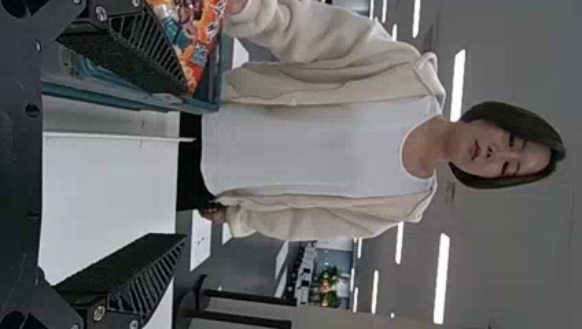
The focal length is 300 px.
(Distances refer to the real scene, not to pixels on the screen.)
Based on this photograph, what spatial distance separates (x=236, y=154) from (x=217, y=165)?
61 millimetres

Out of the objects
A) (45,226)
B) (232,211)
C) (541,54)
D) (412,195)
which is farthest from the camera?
(541,54)

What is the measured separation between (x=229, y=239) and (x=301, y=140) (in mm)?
2982

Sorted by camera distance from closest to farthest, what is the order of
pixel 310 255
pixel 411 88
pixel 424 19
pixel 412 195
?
pixel 411 88 → pixel 412 195 → pixel 424 19 → pixel 310 255

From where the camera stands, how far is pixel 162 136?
61.4cm

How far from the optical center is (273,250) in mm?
6436

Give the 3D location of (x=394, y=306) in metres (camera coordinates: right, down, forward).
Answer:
(2.157, 2.997, 6.171)

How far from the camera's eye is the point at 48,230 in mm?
390

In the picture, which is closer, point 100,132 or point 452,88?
point 100,132

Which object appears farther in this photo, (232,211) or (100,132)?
(232,211)

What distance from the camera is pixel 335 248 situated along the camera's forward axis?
14.028 metres

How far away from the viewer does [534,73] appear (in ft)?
7.928

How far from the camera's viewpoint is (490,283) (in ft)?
9.213

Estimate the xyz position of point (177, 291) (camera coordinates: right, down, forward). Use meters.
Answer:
(-0.878, 0.996, 2.293)

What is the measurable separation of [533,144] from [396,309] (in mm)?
6429

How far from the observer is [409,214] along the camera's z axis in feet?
2.607

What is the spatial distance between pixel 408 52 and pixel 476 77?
337.8cm

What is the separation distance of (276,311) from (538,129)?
2.749m

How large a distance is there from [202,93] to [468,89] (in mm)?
3929

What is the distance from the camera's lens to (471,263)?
3.203 m

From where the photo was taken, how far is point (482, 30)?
3367mm

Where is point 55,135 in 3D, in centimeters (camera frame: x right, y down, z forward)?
(-29.4, -3.5, 36.8)

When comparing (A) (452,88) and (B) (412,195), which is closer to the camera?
(B) (412,195)
